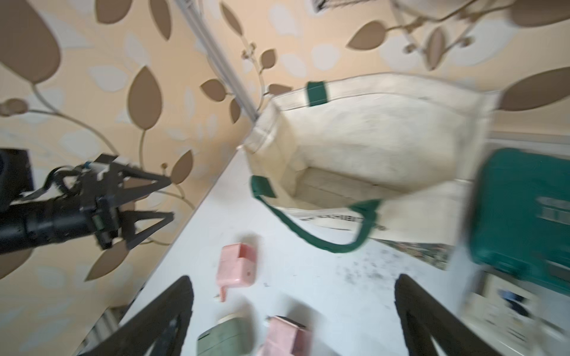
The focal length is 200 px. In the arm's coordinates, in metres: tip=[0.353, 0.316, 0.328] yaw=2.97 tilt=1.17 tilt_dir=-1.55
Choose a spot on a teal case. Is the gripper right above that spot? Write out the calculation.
Teal case: pixel (519, 241)
Where the gripper would land: (365, 329)
Error right in the image ≈ 0.225 m
Error up in the image ≈ 0.086 m
Image right, in the arm's axes = (cos(yaw), sin(yaw)) = (cos(2.97), sin(2.97)) = (-0.985, 0.171)
Image up, in the arm's axes = (-sin(yaw), cos(yaw)) = (-0.171, -0.985)
Move = error right * image right + error up * image up = 0.225 * (-0.985, 0.171) + 0.086 * (-0.171, -0.985) = (-0.236, -0.046) m
New position = tip + move = (0.353, 0.316) + (-0.236, -0.046) = (0.117, 0.270) m
Distance to move = sqrt((-0.236)^2 + (-0.046)^2) = 0.240 m
Lined up (within 0.02 m)? 0.240 >= 0.02, so no
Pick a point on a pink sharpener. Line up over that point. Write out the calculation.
Pink sharpener: pixel (236, 268)
Where the gripper would land: (365, 329)
Error right in the image ≈ -0.235 m
Error up in the image ≈ 0.098 m
Image right, in the arm's axes = (cos(yaw), sin(yaw)) = (cos(2.97), sin(2.97)) = (-0.985, 0.171)
Image up, in the arm's axes = (-sin(yaw), cos(yaw)) = (-0.171, -0.985)
Move = error right * image right + error up * image up = -0.235 * (-0.985, 0.171) + 0.098 * (-0.171, -0.985) = (0.215, -0.137) m
New position = tip + move = (0.353, 0.316) + (0.215, -0.137) = (0.568, 0.179) m
Distance to move = sqrt(0.215^2 + (-0.137)^2) = 0.255 m
Lined up before the move (within 0.02 m)? 0.255 >= 0.02, so no
